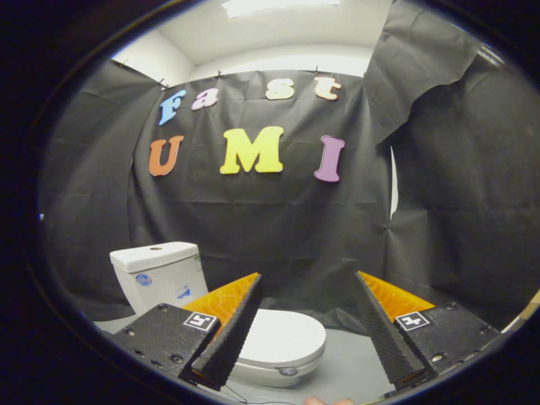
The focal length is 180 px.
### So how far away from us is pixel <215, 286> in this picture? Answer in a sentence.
Its depth is about 1211 mm.

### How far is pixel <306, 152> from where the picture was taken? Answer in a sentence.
It's roughly 1030 mm from the lens.

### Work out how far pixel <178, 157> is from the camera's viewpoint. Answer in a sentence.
Its depth is about 1156 mm.

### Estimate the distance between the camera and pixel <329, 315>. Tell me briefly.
Close to 1012 mm.

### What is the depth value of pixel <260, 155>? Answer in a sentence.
The camera is 1057 mm from pixel <260, 155>.

